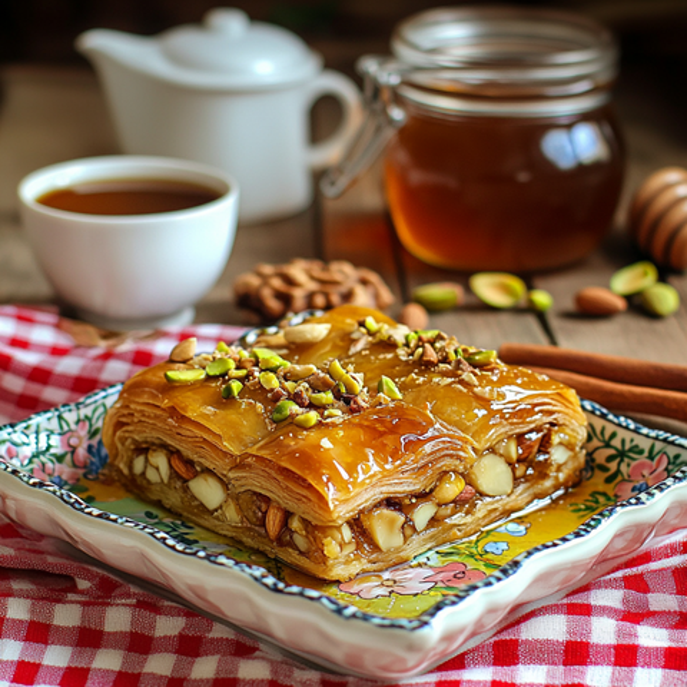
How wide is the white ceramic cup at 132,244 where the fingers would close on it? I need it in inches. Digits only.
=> 3.2
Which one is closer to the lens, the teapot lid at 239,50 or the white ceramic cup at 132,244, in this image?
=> white ceramic cup
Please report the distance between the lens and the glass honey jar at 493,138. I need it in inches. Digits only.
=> 25.1
